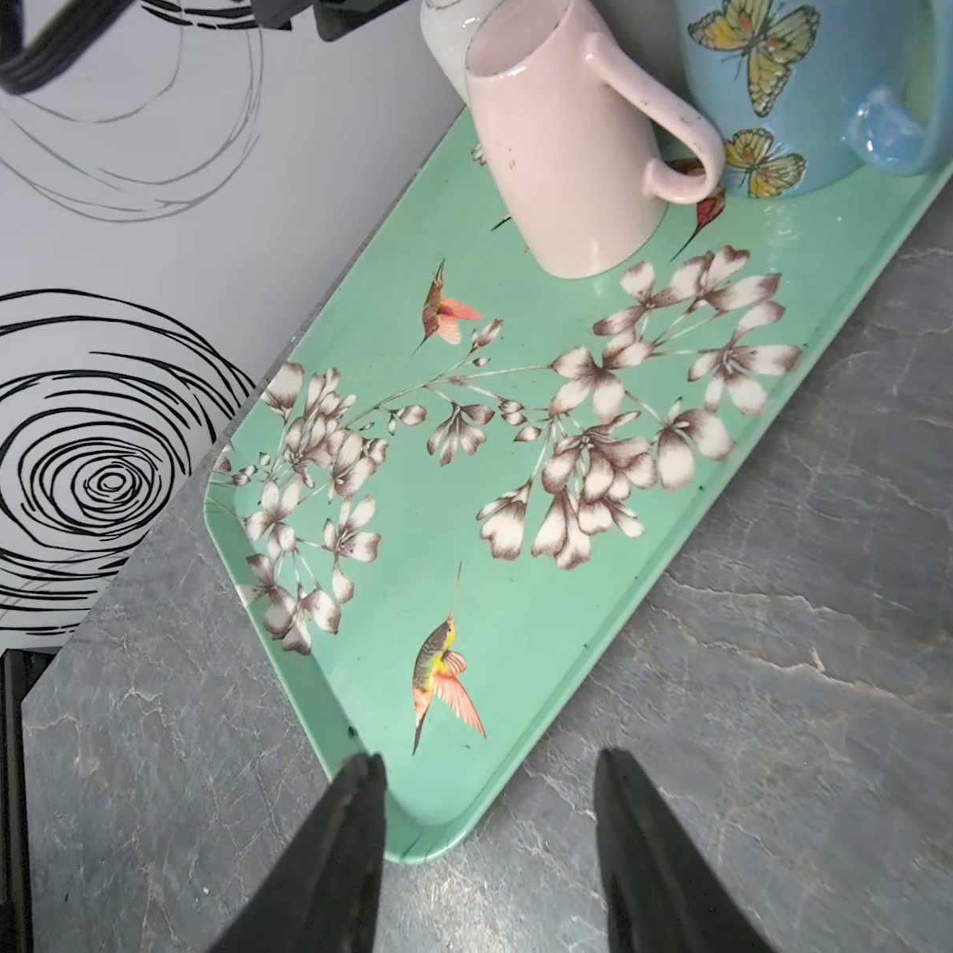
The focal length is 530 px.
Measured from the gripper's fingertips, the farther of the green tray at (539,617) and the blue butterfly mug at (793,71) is the blue butterfly mug.
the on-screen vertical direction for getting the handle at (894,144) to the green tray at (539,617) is down
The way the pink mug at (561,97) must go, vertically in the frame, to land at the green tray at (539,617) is down.
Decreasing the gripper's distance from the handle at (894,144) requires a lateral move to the right.
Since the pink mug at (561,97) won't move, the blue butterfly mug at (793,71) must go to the left in the image to meet it.
